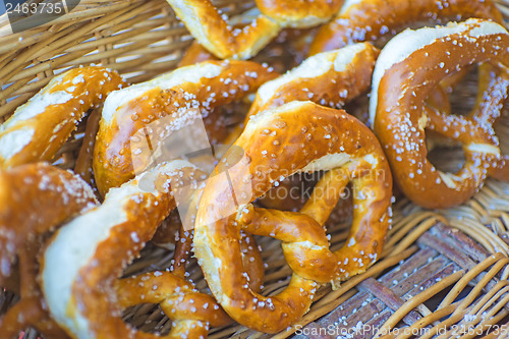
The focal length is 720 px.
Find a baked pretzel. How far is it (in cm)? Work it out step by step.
Position in the image: (296, 230)
Edges: (229, 314), (347, 114)
Span in the image = sqrt((347 - 229)**2 + (314 - 114)**2) = 232 px
Actual span ~ 13.0 cm
Distance = focal length * actual span / span in the image = 720 * 13.0 / 232 = 40.3 cm
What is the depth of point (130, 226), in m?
0.355
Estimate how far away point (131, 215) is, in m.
0.360
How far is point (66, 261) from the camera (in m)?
0.336
